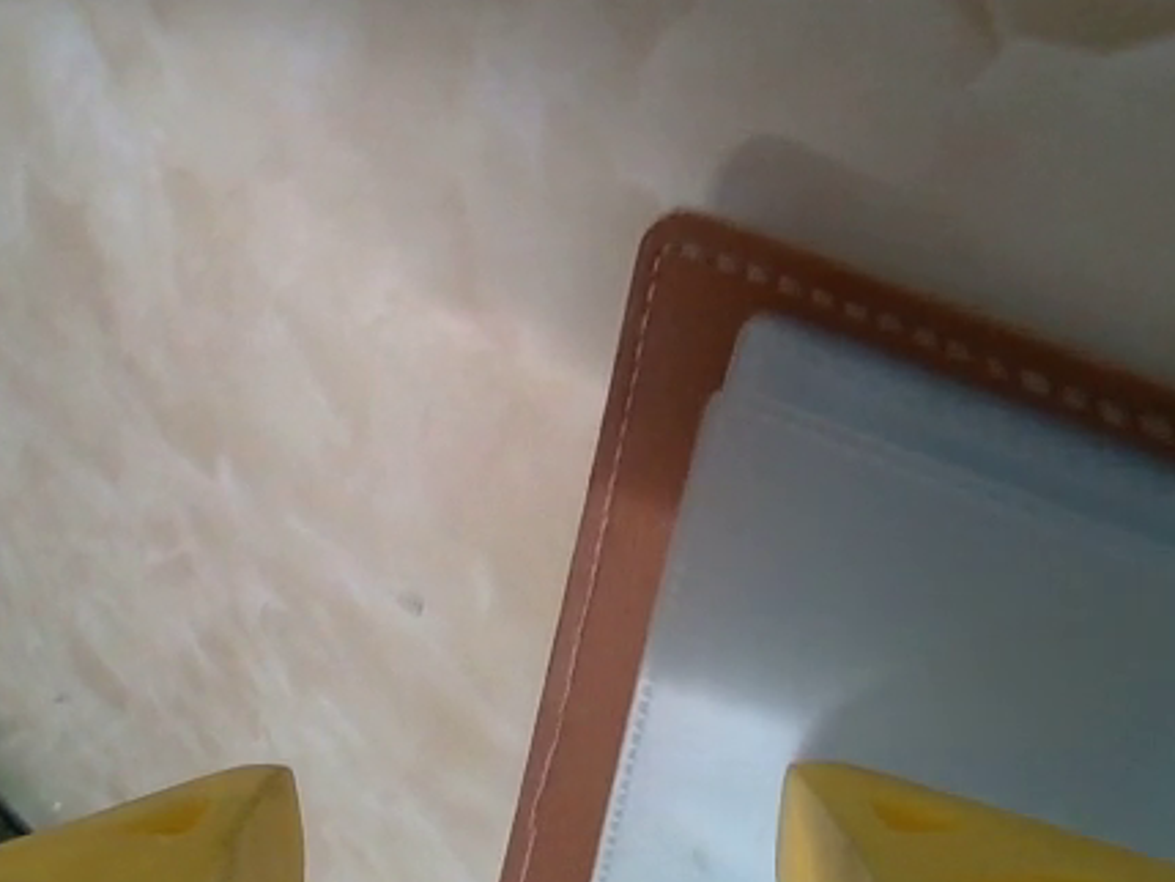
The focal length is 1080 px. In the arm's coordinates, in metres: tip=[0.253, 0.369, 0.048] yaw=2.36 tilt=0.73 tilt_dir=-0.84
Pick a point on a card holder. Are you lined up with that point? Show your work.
Card holder: at (606, 560)
Where the gripper would land if lowered straight down: (677, 700)
Offset right in the picture ≈ -0.014 m
Offset up in the picture ≈ 0.007 m
Picture right, in the arm's axes = (cos(yaw), sin(yaw)) = (cos(2.36), sin(2.36)) = (-0.710, 0.704)
Picture up, in the arm's axes = (-sin(yaw), cos(yaw)) = (-0.704, -0.710)
Move = offset right · picture right + offset up · picture up = -0.014 · (-0.710, 0.704) + 0.007 · (-0.704, -0.710) = (0.005, -0.015) m
New position = tip + move = (0.253, 0.369) + (0.005, -0.015) = (0.258, 0.354) m
Length of the move = √(0.005² + (-0.015)²) = 0.016 m
Lined up (within 0.02 m)? 0.016 < 0.02, so yes
